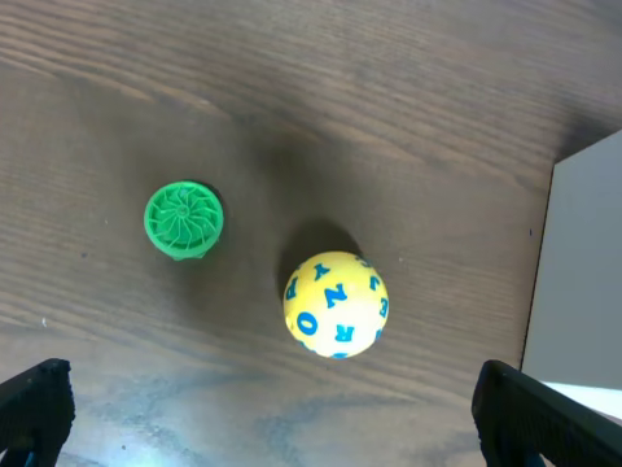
To line the ball up horizontally with the green toy in the image, which way should it slide, right or left?

left

If a banner gradually covered the image from the top down, which of the green toy or the ball would be hidden first?

the green toy

Does nudging the green toy on its left side, as the camera sees it, move it closer or farther, relative to the ball?

closer

If pixel rows were numbered from the bottom of the photo upward, which of the green toy or the ball would sit on a higher-numbered row?

the green toy

